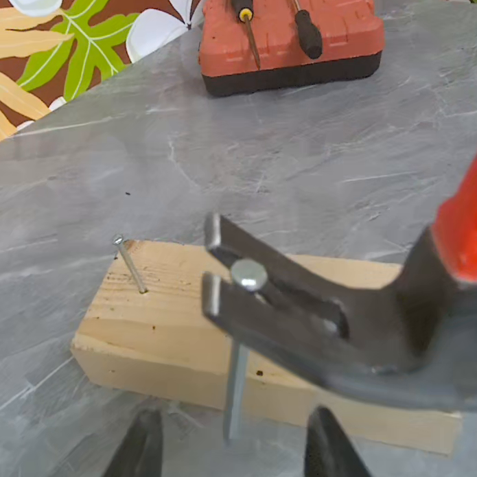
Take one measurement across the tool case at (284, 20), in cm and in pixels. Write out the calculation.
Real span ≈ 18.1 cm
Edges: (204, 30), (373, 9)
Span in pixels = √((373 - 204)² + (30 - 9)²) = 170 px
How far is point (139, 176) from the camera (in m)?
0.43
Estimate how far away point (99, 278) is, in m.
0.35
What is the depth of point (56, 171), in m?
0.46
